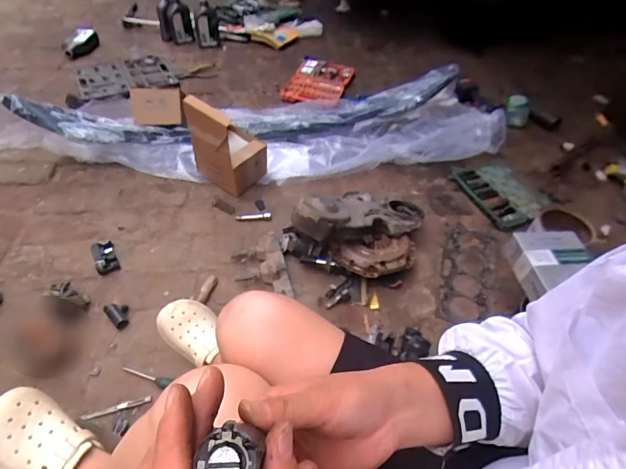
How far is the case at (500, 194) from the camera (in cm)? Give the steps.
Opposite edges: (458, 169), (517, 228)
Physical size ≈ 28.1 cm
Apparent size = √((517 − 458)² + (228 − 169)²) = 83 px
Focal length ≈ 390 px
Distance from the camera = focal length × physical size ÷ apparent size = 390 × 28.1 ÷ 83 = 132.0 cm
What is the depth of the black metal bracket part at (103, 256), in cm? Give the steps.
Opposite edges: (97, 242), (107, 274)
Physical size ≈ 8.7 cm
Apparent size = √((107 − 97)² + (274 − 242)²) = 34 px
Distance from the camera = focal length × physical size ÷ apparent size = 390 × 8.7 ÷ 34 = 99.8 cm
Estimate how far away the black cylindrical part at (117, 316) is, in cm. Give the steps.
Opposite edges: (118, 304), (118, 330)
Physical size ≈ 6.0 cm
Apparent size = 330 − 304 = 26 px
Distance from the camera = focal length × physical size ÷ apparent size = 390 × 6.0 ÷ 26 = 90.0 cm
